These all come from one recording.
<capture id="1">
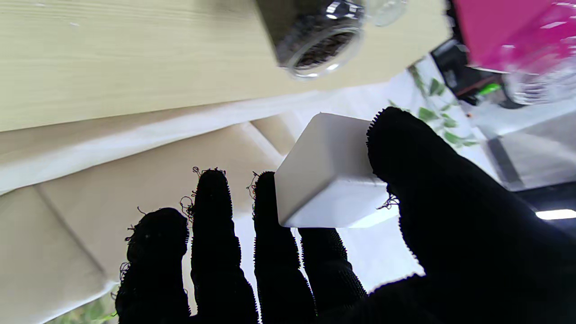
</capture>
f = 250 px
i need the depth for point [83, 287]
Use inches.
Roughly 14.8 inches
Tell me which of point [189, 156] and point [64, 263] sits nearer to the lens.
Point [64, 263]
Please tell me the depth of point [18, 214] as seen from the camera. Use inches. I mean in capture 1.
Roughly 15.2 inches
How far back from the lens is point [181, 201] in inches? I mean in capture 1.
Roughly 19.1 inches
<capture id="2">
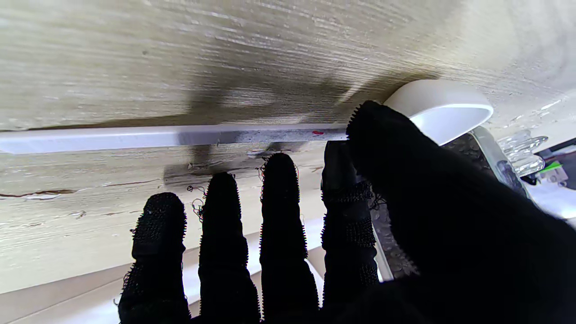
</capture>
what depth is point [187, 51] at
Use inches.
Roughly 2.4 inches
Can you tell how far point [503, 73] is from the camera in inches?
Roughly 5.0 inches
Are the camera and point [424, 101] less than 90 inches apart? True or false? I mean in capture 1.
True
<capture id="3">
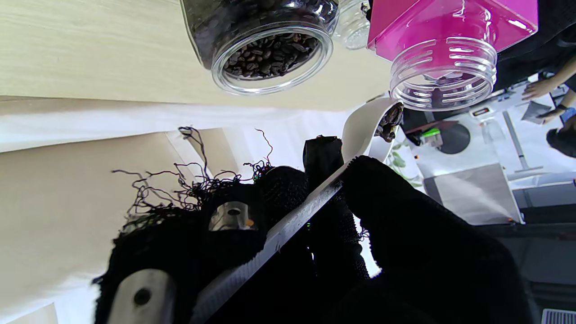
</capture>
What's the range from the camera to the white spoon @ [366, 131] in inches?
Roughly 5.1 inches
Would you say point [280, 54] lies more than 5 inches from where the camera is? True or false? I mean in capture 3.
True
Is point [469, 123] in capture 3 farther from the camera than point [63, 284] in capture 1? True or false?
True
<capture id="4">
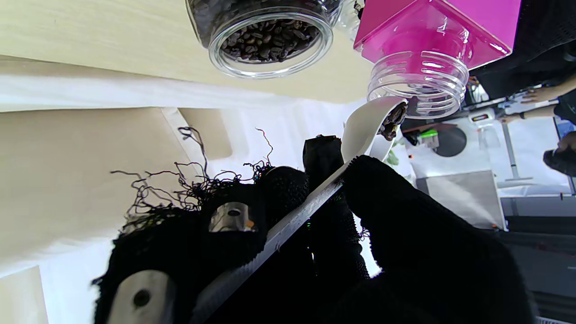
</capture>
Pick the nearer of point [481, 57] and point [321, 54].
Point [481, 57]
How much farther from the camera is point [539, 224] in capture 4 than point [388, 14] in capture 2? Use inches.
100.9 inches
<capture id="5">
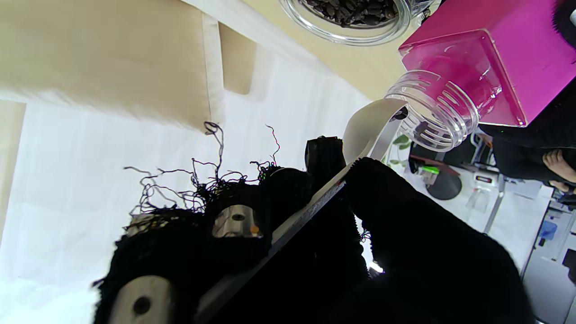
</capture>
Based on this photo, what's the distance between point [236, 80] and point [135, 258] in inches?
Roughly 19.5 inches
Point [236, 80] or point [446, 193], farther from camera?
Point [446, 193]
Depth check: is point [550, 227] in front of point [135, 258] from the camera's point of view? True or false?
False
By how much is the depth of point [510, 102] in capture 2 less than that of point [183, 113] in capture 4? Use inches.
12.7 inches
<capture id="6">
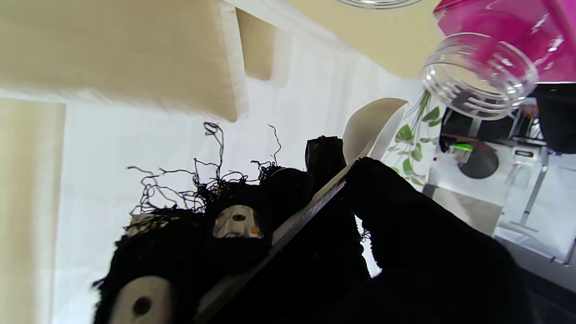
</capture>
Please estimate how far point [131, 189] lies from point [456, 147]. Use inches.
Roughly 111.8 inches
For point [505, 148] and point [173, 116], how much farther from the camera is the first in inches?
Roughly 75.7 inches
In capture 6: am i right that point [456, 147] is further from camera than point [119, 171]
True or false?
True
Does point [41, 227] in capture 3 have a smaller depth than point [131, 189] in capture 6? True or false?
True
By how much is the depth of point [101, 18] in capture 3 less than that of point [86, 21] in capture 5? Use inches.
2.6 inches
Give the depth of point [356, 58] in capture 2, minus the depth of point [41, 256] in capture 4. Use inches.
-9.0 inches
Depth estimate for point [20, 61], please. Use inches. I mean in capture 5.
Roughly 11.7 inches
